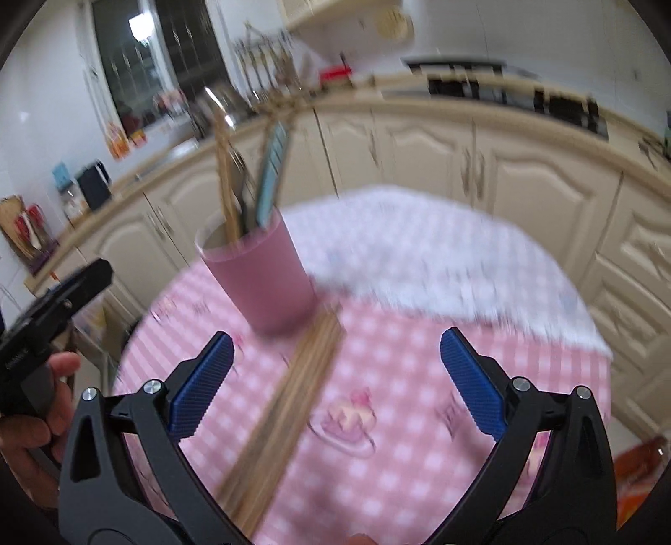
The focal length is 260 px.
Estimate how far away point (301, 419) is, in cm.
17.5
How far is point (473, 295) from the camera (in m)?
0.23
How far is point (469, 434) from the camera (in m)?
0.14
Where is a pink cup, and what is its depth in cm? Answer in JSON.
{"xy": [259, 271], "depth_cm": 20.0}
